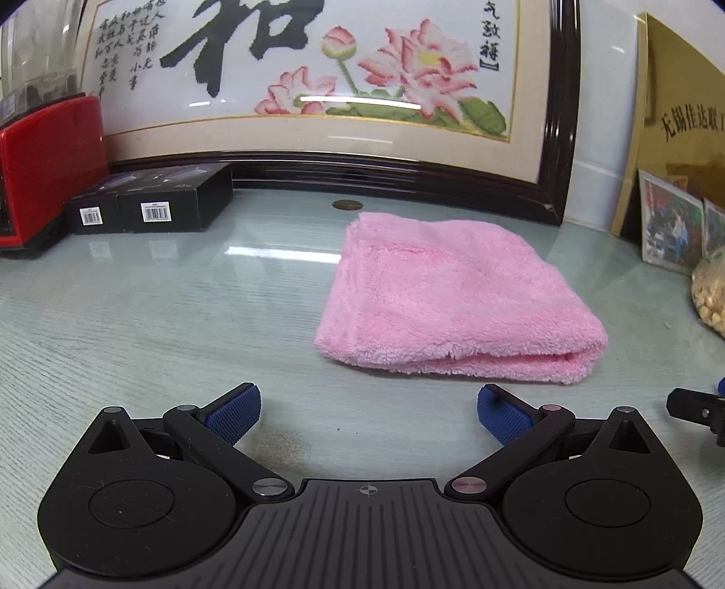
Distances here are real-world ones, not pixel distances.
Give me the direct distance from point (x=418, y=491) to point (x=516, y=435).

That's roughly 2.3 inches.

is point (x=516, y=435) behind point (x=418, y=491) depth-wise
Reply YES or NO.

YES

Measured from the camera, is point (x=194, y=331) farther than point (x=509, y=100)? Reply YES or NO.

NO

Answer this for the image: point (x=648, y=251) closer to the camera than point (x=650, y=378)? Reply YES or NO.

NO

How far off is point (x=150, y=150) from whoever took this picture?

Roughly 14.3 inches from the viewpoint.

